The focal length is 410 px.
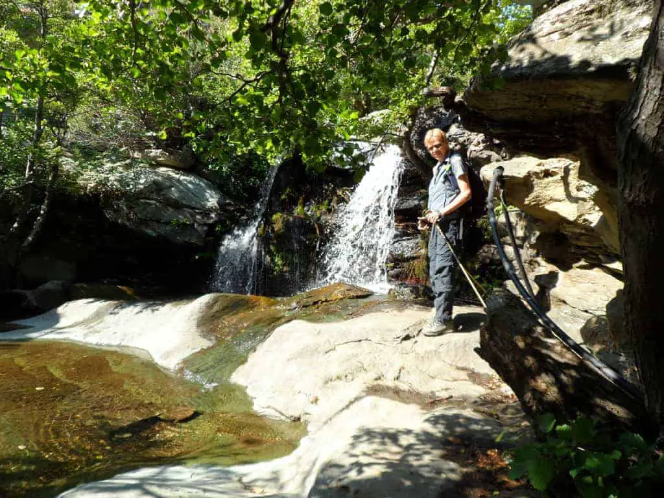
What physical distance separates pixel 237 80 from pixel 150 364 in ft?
24.2

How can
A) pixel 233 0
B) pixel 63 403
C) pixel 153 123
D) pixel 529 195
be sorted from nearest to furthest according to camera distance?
1. pixel 233 0
2. pixel 63 403
3. pixel 529 195
4. pixel 153 123

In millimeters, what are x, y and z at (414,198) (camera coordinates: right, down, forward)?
(1903, -1166, 9406)

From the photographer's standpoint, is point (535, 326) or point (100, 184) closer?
point (535, 326)

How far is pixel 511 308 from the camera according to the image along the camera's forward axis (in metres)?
2.85

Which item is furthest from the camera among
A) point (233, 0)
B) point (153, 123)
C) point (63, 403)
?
point (153, 123)

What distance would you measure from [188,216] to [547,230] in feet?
31.6

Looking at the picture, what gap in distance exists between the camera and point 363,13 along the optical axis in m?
2.56

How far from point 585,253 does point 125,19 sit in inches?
249

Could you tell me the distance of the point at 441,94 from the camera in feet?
16.5

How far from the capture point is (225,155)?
289 centimetres

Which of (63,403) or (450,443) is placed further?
(63,403)

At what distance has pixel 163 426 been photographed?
406 centimetres

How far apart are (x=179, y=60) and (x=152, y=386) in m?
3.96

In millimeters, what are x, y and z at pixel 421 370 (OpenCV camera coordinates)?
(939, 1280, 4270)

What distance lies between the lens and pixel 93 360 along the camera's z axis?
6.27 m

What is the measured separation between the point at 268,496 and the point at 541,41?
11.2ft

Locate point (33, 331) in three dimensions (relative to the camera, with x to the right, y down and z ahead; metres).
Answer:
(-5.93, 1.64, 8.05)

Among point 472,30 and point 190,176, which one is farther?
point 190,176

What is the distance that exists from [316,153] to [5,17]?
40.4ft

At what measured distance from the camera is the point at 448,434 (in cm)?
278

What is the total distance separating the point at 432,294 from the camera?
8391mm

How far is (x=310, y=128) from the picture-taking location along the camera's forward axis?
2.60m
